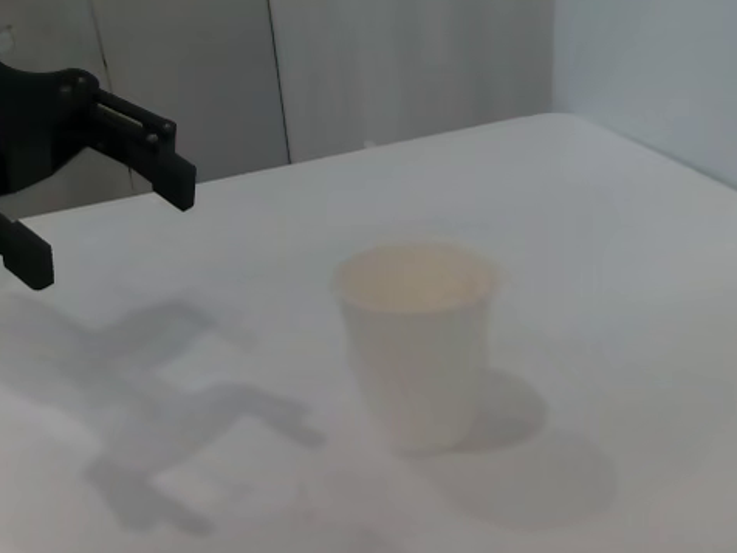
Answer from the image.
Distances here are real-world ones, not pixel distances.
| Distance (the point at (267, 186), the point at (231, 64)) | 37.5 inches. |
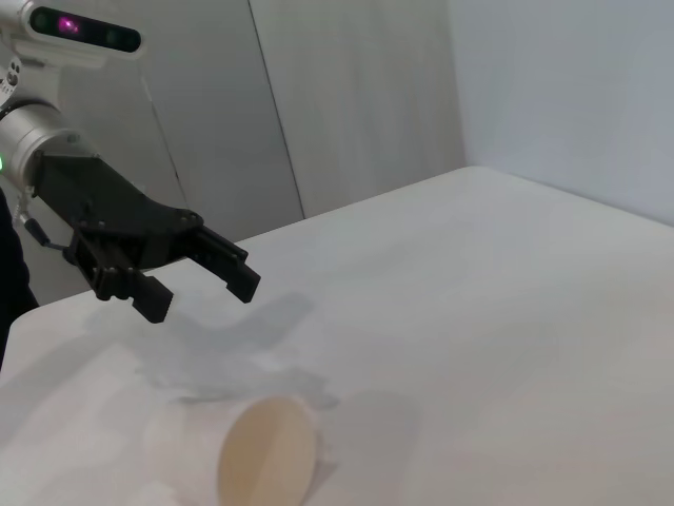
| Distance (the point at (500, 170), the point at (73, 378)) | 21.7 inches. |
